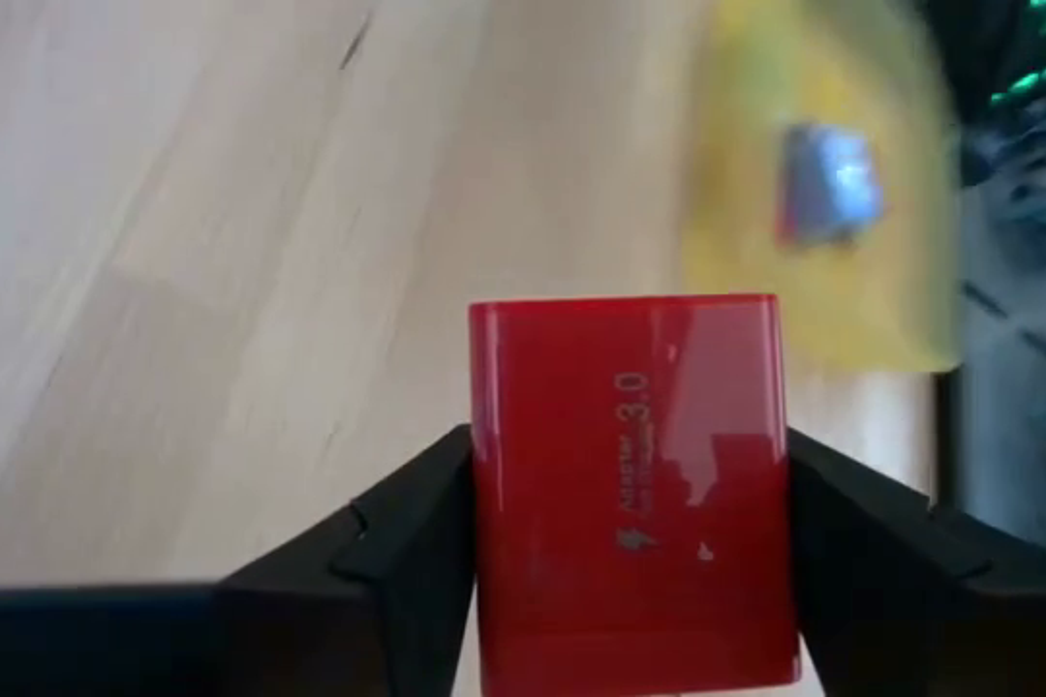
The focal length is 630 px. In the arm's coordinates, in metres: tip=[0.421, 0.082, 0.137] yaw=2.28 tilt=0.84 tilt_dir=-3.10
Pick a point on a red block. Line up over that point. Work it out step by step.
Red block: at (630, 483)
Where the gripper would land: (631, 451)
Gap right in the picture ~ -0.013 m
Gap up in the picture ~ -0.006 m
Picture right, in the arm's axes = (cos(yaw), sin(yaw)) = (cos(2.28), sin(2.28)) = (-0.651, 0.759)
Picture up, in the arm's axes = (-sin(yaw), cos(yaw)) = (-0.759, -0.651)
Move = gap right * picture right + gap up * picture up = -0.013 * (-0.651, 0.759) + (-0.006) * (-0.759, -0.651) = (0.013, -0.006) m
Target = tip + move = (0.421, 0.082) + (0.013, -0.006) = (0.434, 0.076) m
Length of the move = sqrt(0.013**2 + (-0.006)**2) = 0.014 m
Lined up before the move (within 0.02 m)? 0.014 < 0.02, so yes
